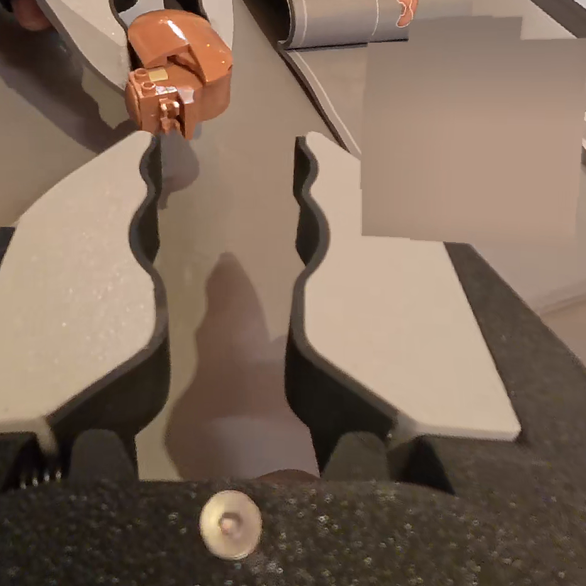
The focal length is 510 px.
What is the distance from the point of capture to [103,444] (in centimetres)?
6.3

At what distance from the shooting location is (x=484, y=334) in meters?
0.082

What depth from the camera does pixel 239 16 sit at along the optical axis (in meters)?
0.299

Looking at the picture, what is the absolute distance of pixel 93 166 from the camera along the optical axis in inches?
4.00

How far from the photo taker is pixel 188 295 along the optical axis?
7.74 inches

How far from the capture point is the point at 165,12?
0.547ft

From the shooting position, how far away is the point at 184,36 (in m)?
0.160
